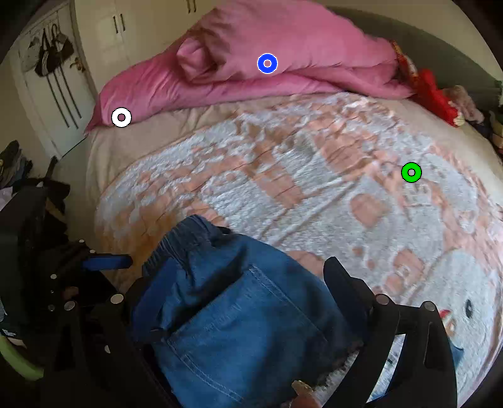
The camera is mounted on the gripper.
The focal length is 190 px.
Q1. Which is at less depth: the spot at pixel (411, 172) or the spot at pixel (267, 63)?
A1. The spot at pixel (411, 172)

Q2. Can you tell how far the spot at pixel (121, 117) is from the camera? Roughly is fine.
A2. 402 millimeters

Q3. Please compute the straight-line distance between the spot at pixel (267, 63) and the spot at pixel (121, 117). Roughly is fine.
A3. 403 millimeters

